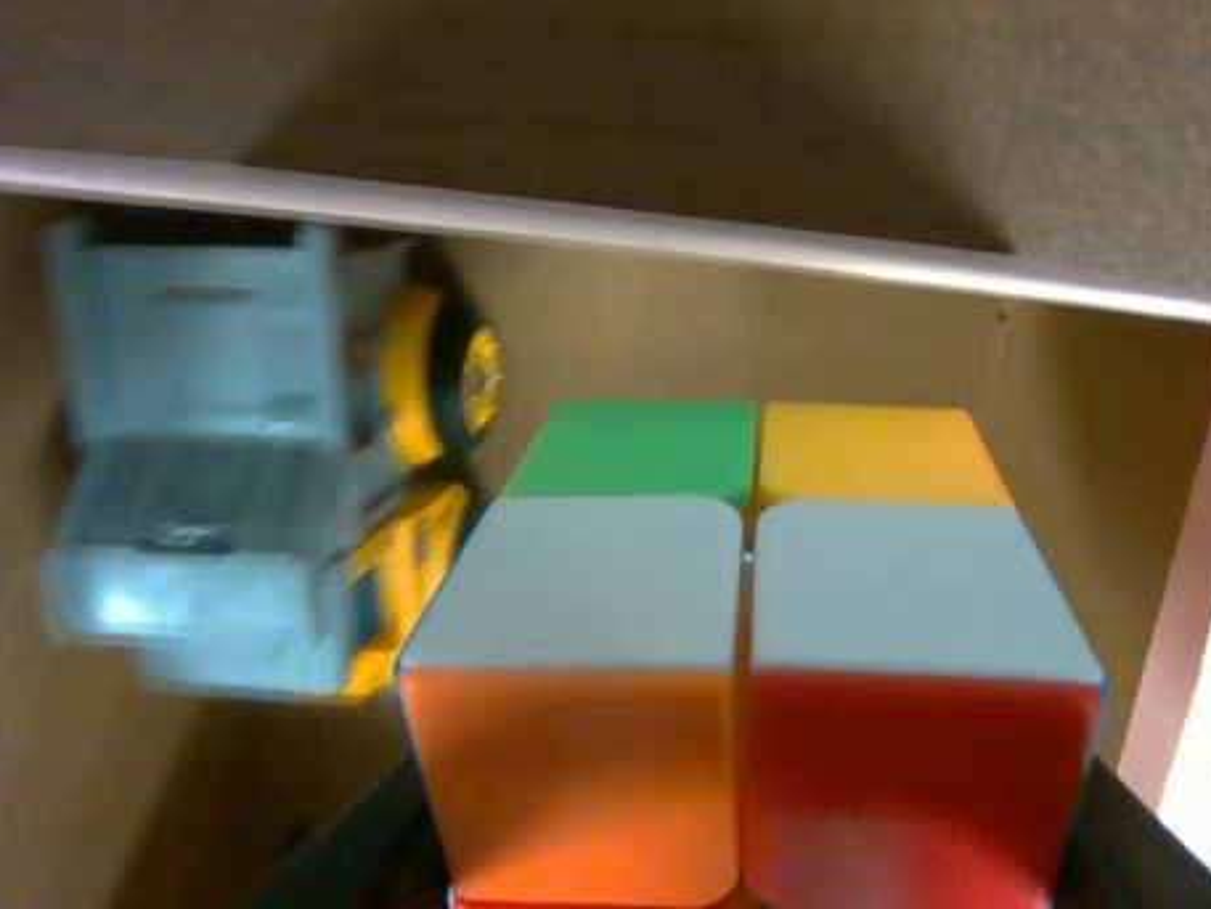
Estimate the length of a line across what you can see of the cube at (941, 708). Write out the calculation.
Real size ≈ 2.4 cm
Edge pixels: (749, 701), (1099, 715)
Size in the image = √((1099 - 749)² + (715 - 701)²) = 350 px
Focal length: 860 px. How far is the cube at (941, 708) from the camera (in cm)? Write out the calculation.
Distance = focal length · real size / size in the image = 860 · 2.4 / 350 = 5.9 cm
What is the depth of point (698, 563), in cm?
7.2
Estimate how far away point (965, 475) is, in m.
0.084
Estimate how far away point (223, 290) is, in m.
0.137
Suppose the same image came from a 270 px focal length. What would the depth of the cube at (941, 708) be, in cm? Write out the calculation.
Distance = focal length · real size / size in the image = 270 · 2.4 / 350 = 1.9 cm
